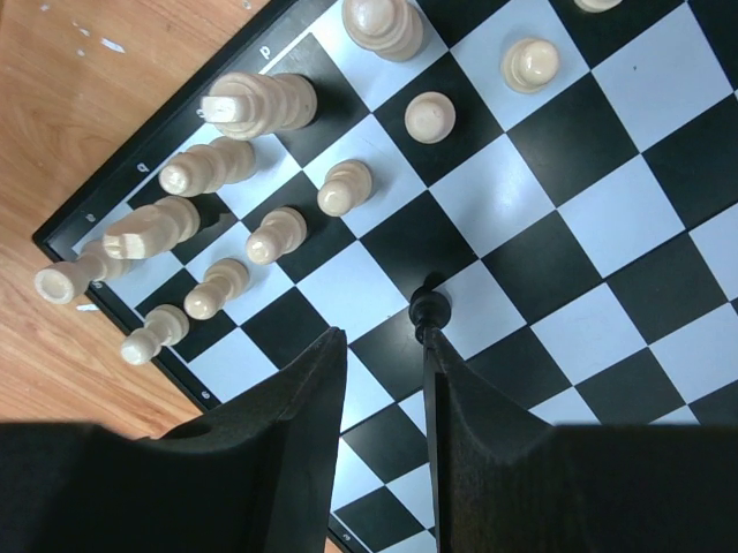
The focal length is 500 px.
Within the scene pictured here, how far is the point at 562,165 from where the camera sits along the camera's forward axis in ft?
0.53

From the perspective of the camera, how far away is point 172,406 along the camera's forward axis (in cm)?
24.7

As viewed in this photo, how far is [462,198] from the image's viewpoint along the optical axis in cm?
17.0

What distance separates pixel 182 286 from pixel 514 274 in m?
0.13

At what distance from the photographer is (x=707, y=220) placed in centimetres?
15.9

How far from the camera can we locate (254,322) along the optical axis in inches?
7.97

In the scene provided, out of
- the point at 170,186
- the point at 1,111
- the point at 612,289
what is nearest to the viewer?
the point at 170,186

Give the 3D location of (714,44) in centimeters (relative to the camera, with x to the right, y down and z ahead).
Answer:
(10.4, -7.0, 14.1)

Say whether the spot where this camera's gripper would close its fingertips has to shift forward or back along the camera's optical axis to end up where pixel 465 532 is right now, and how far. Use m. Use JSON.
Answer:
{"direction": "back", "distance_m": 0.086}

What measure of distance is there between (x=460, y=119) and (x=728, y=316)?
0.12 m

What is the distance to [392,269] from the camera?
18.4 centimetres

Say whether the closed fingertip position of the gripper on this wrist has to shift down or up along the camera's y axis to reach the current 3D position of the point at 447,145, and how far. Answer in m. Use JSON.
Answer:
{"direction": "up", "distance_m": 0.062}

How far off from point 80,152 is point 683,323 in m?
0.24

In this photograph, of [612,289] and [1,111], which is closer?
[612,289]

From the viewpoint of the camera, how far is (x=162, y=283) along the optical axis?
0.665 ft

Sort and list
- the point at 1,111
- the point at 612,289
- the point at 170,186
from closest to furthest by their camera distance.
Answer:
the point at 170,186 < the point at 612,289 < the point at 1,111

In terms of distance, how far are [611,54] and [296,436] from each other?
0.14 meters

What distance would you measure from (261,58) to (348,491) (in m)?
0.18

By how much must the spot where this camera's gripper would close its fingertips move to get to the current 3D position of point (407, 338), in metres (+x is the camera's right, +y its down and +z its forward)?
(0.011, 0.005, 0.044)

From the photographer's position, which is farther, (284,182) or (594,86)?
(284,182)

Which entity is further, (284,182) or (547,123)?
(284,182)

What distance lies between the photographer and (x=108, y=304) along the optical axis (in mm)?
211

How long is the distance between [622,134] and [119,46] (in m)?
0.18

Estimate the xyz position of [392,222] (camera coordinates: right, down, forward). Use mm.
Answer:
(9, -19, 177)

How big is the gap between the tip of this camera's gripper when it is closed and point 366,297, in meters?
0.04

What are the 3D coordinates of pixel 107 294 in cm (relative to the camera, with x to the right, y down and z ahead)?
(-10.6, 0.7, 20.9)

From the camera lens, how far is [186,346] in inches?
8.36
